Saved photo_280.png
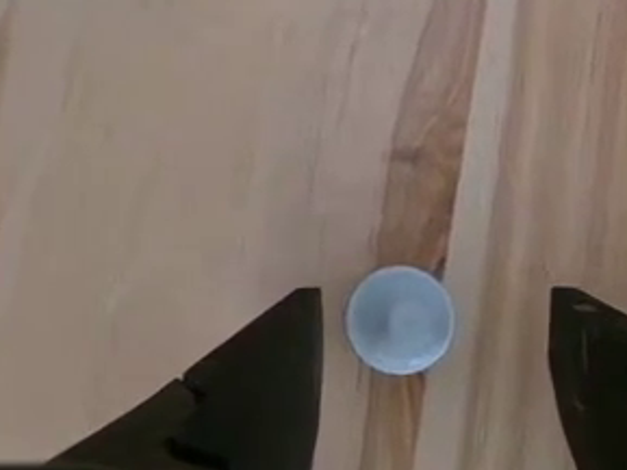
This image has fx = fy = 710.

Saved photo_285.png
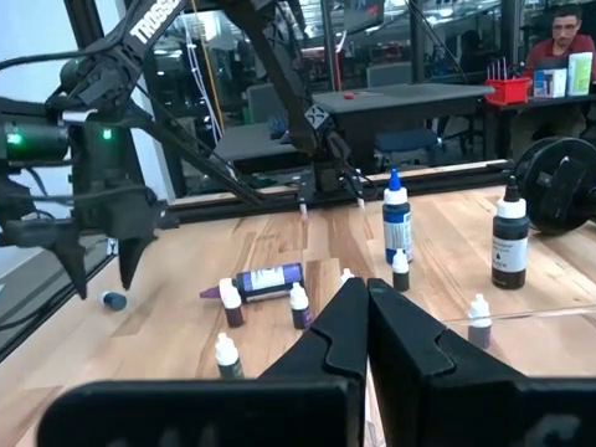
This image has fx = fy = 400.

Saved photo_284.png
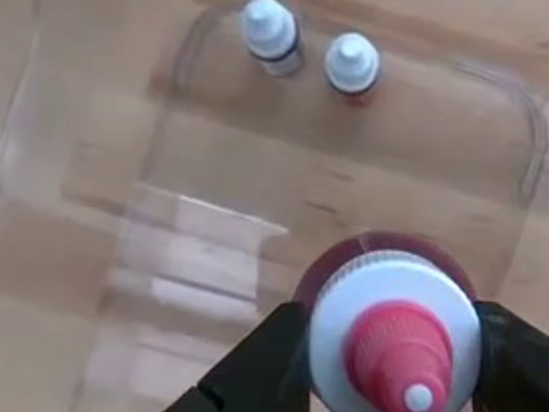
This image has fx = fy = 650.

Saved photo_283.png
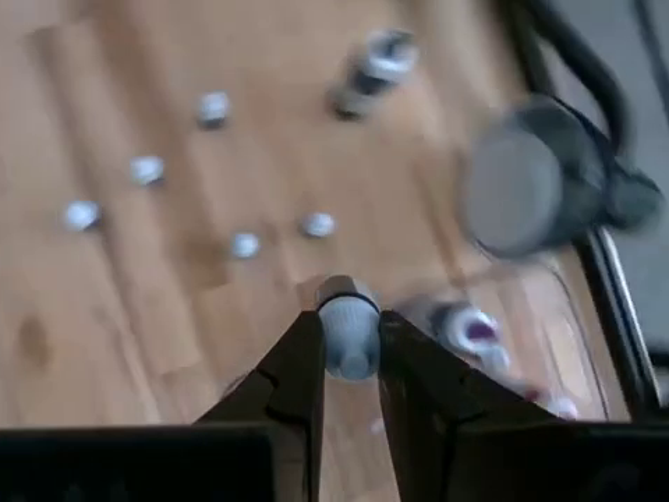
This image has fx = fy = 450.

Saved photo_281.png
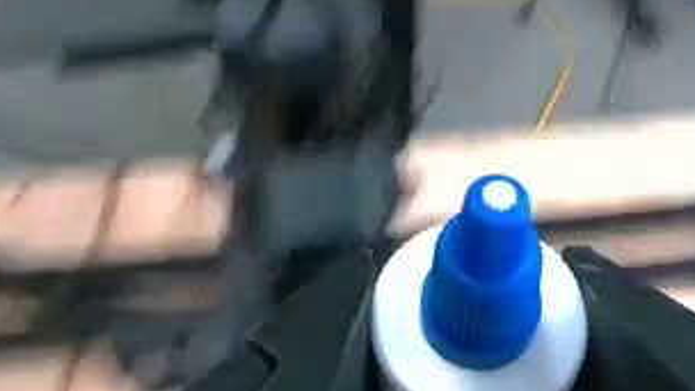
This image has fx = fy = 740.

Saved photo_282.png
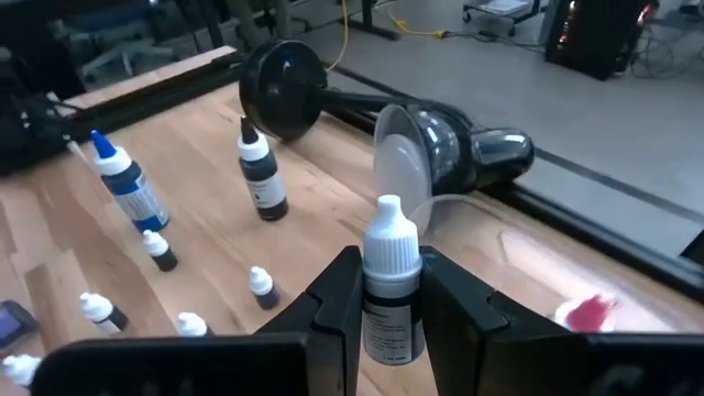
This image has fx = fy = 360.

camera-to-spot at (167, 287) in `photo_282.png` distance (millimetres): 338
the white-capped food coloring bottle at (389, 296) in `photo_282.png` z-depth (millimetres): 96
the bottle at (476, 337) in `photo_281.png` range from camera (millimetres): 84
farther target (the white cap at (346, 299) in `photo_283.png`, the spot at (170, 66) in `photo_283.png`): spot at (170, 66) in `photo_283.png`
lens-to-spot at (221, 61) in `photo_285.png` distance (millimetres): 3433
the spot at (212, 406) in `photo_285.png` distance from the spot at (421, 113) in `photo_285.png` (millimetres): 1107
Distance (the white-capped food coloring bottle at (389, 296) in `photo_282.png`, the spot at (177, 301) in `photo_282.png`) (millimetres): 298
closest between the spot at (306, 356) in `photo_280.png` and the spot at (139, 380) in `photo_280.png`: spot at (306, 356) in `photo_280.png`
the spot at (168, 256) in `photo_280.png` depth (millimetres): 150
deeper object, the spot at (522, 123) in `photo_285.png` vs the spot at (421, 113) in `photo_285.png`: spot at (522, 123) in `photo_285.png`
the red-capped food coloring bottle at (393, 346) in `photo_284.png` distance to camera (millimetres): 90
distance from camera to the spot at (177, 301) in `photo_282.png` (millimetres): 327
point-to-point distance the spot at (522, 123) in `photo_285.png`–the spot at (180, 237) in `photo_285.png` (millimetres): 2774
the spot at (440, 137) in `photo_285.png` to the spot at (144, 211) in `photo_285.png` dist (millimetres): 3234
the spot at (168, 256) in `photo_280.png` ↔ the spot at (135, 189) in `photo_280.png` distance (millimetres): 16
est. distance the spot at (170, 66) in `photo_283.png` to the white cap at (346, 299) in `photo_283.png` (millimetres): 326
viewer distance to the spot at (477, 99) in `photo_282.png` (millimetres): 2204
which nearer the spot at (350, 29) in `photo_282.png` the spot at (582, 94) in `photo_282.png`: spot at (582, 94) in `photo_282.png`
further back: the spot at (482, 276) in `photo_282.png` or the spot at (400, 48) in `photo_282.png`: spot at (400, 48) in `photo_282.png`
